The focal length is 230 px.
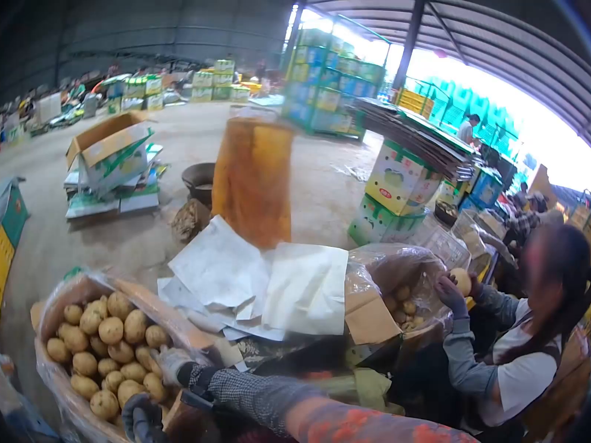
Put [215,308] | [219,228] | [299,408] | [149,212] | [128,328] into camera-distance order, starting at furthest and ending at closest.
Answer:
1. [149,212]
2. [219,228]
3. [215,308]
4. [128,328]
5. [299,408]

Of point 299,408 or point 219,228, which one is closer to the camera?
point 299,408

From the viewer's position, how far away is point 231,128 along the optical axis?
69.8cm

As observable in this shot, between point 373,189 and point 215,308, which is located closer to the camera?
point 215,308

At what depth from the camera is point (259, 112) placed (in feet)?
2.93

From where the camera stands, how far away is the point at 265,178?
0.80 metres

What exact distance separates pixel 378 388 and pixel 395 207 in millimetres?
1093

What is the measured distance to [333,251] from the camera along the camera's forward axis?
2.823 ft

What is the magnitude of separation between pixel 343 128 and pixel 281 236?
2.68 metres

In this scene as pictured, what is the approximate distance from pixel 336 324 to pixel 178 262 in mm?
588

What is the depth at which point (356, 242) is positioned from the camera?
139.1cm

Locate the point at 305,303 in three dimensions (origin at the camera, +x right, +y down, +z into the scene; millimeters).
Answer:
(33, 258, 688)

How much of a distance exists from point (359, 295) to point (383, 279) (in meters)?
0.34

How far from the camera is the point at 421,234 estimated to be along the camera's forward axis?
4.084ft

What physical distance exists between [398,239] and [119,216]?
162.9 centimetres

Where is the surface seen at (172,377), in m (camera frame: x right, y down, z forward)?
(-0.252, 0.321, 0.335)

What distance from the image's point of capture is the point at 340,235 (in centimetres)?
141.4

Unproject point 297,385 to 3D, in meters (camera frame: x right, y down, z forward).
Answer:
(0.004, 0.234, 0.264)

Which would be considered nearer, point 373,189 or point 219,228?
point 219,228

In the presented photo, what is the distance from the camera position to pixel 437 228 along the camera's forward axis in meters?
1.29

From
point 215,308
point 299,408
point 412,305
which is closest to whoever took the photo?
point 299,408

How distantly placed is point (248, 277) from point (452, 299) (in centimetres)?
92.0

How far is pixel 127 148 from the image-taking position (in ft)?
3.06
